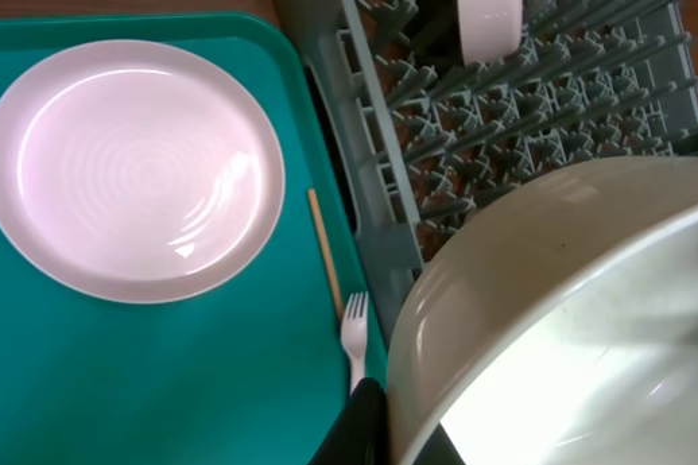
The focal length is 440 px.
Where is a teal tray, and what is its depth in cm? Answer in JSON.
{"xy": [186, 391], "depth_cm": 32.3}
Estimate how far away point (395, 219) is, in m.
0.33
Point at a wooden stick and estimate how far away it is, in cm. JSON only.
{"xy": [311, 193], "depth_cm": 37.4}
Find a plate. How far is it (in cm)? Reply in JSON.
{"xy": [132, 155], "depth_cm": 31.5}
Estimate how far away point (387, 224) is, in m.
0.34
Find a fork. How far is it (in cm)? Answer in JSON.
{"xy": [353, 328], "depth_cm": 36.8}
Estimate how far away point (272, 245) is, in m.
0.36
